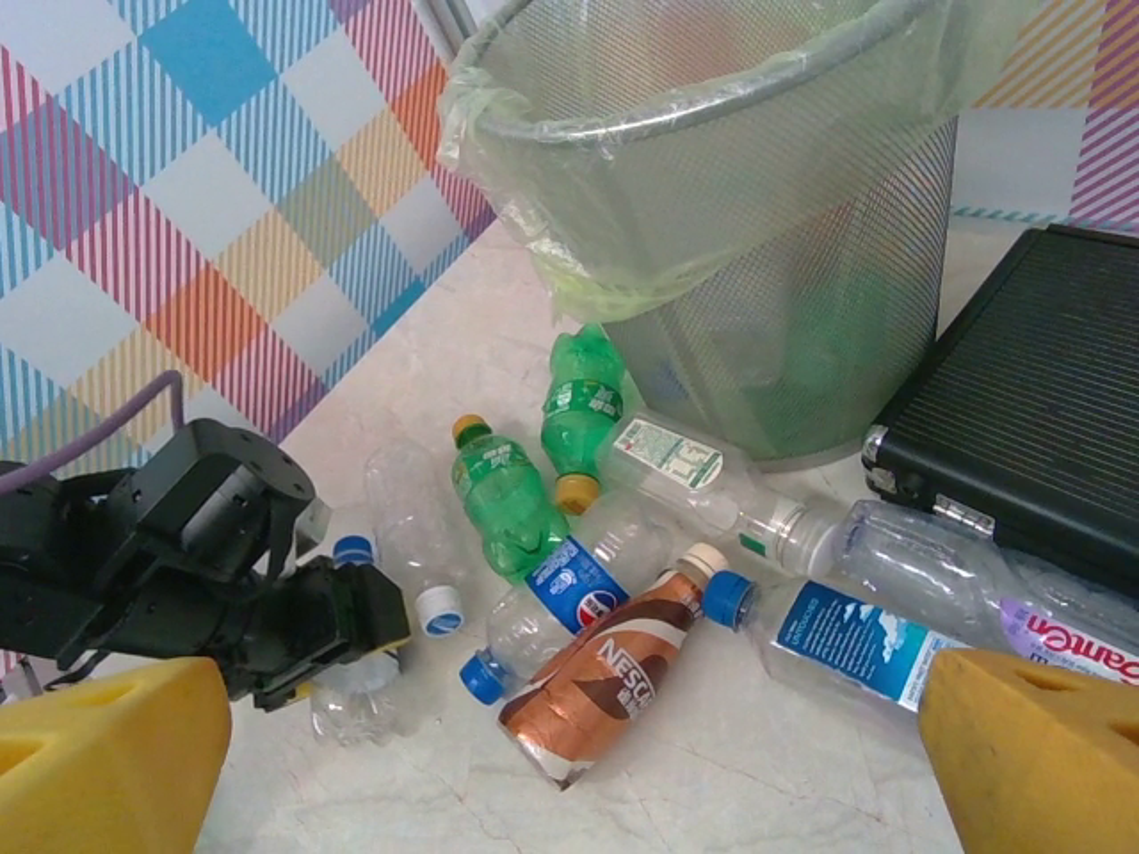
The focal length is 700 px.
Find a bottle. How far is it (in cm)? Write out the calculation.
Position in the image: (495, 479)
Edge pixels: (467, 513), (538, 473)
Size in the image = √((538 − 467)² + (513 − 473)²) = 81 px
True size ≈ 5.9 cm
Distance from the camera = focal length × true size ÷ size in the image = 700 × 5.9 ÷ 81 = 51.0 cm
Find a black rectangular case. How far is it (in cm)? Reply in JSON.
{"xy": [1009, 436], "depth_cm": 36.7}
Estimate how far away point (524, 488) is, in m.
0.496
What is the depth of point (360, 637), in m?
0.425
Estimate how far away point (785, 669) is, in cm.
36.7
